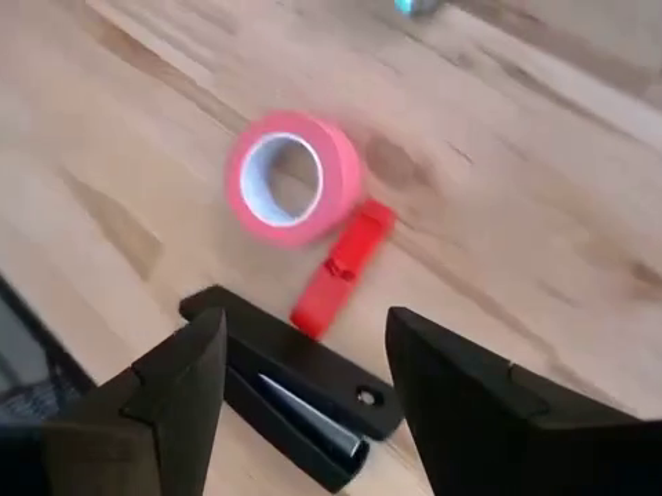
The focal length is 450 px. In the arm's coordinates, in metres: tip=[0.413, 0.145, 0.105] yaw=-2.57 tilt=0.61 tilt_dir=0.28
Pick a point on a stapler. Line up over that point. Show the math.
Stapler: pixel (290, 401)
Spot straight below the gripper: (432, 249)
Gap right in the image ≈ -0.052 m
Gap up in the image ≈ -0.076 m
Image right, in the arm's axes = (cos(yaw), sin(yaw)) = (cos(-2.57), sin(-2.57)) = (-0.841, -0.541)
Image up, in the arm's axes = (-sin(yaw), cos(yaw)) = (0.541, -0.841)
Move = gap right · image right + gap up · image up = -0.052 · (-0.841, -0.541) + (-0.076) · (0.541, -0.841) = (0.003, 0.092) m
Target = tip + move = (0.413, 0.145) + (0.003, 0.092) = (0.416, 0.237) m
Distance to move = √(0.003² + 0.092²) = 0.092 m
Lined up to begin with (within 0.02 m)? 0.092 ≥ 0.02, so no
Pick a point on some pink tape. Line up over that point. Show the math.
Pink tape: pixel (293, 177)
Spot straight below the gripper: (432, 249)
Gap right in the image ≈ -0.070 m
Gap up in the image ≈ 0.030 m
Image right, in the arm's axes = (cos(yaw), sin(yaw)) = (cos(-2.57), sin(-2.57)) = (-0.841, -0.541)
Image up, in the arm's axes = (-sin(yaw), cos(yaw)) = (0.541, -0.841)
Move = gap right · image right + gap up · image up = -0.070 · (-0.841, -0.541) + 0.030 · (0.541, -0.841) = (0.075, 0.013) m
Target = tip + move = (0.413, 0.145) + (0.075, 0.013) = (0.488, 0.158) m
Distance to move = √(0.075² + 0.013²) = 0.076 m
Lined up to begin with (within 0.02 m)? 0.076 ≥ 0.02, so no
